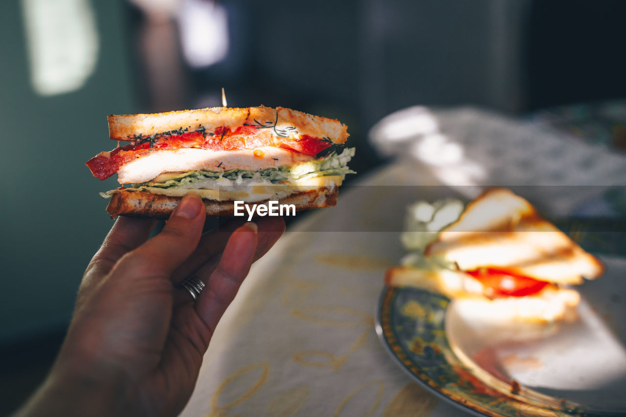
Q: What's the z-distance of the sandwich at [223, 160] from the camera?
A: Approx. 9.8 inches.
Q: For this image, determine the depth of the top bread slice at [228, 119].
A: Approx. 9.6 inches.
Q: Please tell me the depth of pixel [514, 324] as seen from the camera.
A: Approx. 9.5 inches.
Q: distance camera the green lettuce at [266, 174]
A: Approx. 9.9 inches.
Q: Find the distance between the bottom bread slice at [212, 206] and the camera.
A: Approx. 9.6 inches.
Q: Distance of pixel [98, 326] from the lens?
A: Approx. 7.0 inches.
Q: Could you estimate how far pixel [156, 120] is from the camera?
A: Approx. 9.6 inches.
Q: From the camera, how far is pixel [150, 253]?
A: Approx. 7.6 inches.
